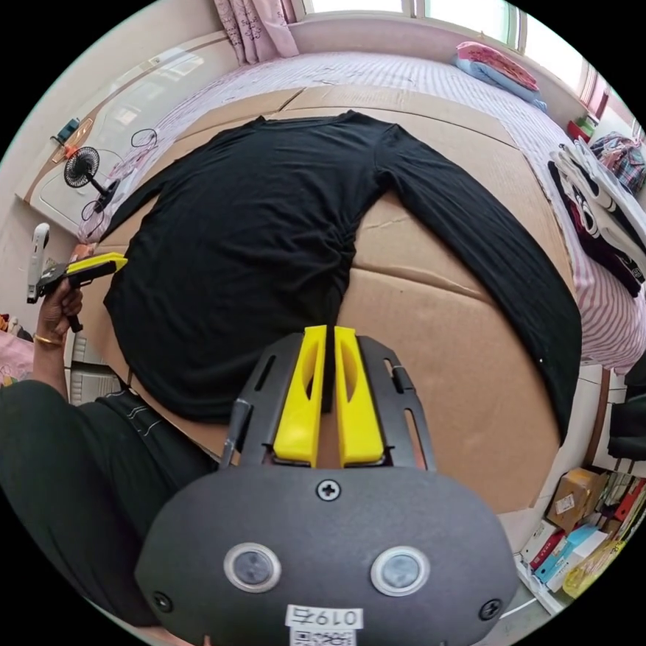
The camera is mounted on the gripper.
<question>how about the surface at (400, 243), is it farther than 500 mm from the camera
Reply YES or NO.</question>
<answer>NO</answer>
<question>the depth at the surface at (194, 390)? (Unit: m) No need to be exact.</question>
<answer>0.29 m</answer>
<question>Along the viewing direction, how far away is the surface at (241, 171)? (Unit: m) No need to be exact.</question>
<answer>0.40 m</answer>
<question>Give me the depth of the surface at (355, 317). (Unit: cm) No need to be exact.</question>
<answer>28 cm</answer>
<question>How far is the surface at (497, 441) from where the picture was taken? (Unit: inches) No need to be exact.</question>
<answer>8 in</answer>
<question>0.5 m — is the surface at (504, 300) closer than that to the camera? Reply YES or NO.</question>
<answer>YES</answer>
